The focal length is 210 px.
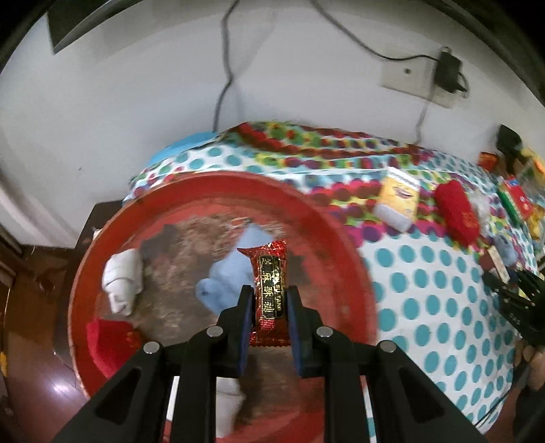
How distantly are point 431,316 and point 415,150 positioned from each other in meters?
0.323

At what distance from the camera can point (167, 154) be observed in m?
0.297

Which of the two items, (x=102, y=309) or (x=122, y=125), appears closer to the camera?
(x=102, y=309)

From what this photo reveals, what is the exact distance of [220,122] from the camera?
335 millimetres

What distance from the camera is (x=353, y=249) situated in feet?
0.581

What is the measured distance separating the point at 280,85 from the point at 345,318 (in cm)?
34.1

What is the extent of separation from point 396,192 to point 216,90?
31.8 centimetres

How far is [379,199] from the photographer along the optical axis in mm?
220

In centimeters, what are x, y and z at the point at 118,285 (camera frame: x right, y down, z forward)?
(-15.1, 5.1, 16.6)

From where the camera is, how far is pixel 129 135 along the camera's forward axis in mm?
337

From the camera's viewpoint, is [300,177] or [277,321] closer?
[277,321]

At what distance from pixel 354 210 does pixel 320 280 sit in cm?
10.7

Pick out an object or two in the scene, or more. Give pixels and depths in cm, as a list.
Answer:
- red candy bar (270, 290): 11.1 cm
- red cloth (105, 340): 12.1 cm
- white rolled cloth (123, 279): 17.2 cm
- round red tray (340, 238): 18.5 cm
- light blue cloth (221, 283): 17.2 cm

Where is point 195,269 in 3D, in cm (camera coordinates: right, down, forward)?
(-7.9, 3.7, 21.5)

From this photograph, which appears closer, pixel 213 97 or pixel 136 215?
pixel 136 215

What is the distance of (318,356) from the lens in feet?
0.219

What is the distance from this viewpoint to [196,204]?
0.859 feet

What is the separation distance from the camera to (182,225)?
0.248 m
